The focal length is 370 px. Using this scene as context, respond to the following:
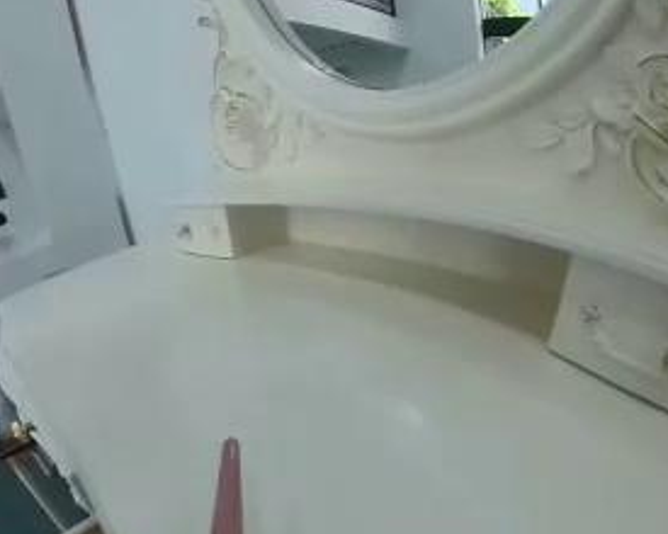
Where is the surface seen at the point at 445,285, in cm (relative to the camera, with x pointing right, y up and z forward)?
(11.3, -1.5, 38.7)

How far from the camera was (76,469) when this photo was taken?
16.3 cm

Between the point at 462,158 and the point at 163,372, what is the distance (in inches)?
13.26

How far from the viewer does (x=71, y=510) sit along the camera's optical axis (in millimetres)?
749

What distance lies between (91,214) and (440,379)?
3.796 ft

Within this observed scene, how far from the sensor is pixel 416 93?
1.291 feet

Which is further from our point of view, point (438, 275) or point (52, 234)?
point (52, 234)

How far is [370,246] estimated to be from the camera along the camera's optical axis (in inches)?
19.33

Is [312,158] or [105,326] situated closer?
[105,326]

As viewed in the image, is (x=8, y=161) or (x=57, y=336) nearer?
(x=57, y=336)

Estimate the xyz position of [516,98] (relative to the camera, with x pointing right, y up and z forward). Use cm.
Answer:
(16.2, 15.3, 33.2)

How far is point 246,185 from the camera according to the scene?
1.717ft

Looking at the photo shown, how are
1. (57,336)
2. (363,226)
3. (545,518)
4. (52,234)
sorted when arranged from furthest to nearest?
(52,234), (363,226), (57,336), (545,518)

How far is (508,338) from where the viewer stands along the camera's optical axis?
0.947ft

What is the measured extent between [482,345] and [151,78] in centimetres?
80.2

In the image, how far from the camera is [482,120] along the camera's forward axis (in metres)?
0.356

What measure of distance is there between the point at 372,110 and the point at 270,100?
0.168 meters

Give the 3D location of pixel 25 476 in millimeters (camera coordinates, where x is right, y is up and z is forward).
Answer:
(-739, -469, 576)

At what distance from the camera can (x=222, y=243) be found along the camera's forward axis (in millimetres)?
505

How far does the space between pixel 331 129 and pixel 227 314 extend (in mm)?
270

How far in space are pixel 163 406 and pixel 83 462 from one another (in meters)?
0.066

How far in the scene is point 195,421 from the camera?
0.201 meters

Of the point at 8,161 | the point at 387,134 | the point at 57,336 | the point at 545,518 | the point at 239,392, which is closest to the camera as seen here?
the point at 545,518
